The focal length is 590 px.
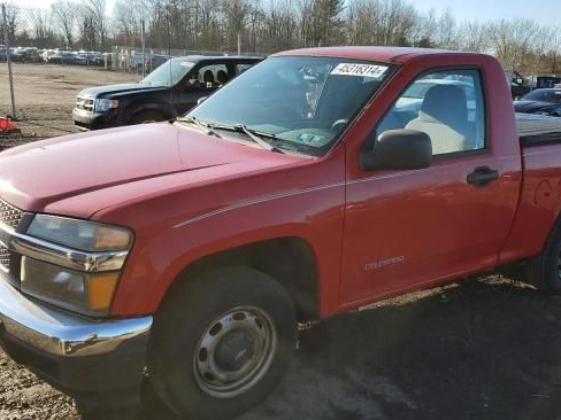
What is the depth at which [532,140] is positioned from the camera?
436cm

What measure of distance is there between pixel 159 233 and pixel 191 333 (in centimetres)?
54

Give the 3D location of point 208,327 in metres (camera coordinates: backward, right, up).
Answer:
(-2.88, -0.35, -0.58)

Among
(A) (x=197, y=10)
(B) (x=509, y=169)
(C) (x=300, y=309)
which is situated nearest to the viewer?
(C) (x=300, y=309)

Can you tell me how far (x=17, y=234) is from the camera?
267 cm

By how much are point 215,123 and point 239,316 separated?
4.70 feet

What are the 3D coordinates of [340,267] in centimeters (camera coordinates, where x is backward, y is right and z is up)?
(-327, 34, -33)

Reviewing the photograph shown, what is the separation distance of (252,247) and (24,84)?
1217 inches

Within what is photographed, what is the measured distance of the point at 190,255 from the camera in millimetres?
2687

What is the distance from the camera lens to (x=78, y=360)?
8.16 ft

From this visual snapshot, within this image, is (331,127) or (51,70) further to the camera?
(51,70)

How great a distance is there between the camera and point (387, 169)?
322 cm

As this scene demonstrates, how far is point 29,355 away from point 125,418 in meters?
0.75

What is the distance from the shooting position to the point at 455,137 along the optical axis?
391cm

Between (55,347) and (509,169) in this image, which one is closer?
(55,347)

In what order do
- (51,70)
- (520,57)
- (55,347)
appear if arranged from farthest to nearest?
(520,57)
(51,70)
(55,347)

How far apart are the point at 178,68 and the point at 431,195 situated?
8.47 m

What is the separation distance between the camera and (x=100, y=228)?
8.21ft

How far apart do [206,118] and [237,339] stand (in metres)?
1.67

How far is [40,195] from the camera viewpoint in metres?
2.73

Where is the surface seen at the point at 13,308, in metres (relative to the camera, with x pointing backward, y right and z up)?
(-2.66, -1.18, -0.44)

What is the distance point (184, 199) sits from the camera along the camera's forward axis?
2.67 meters
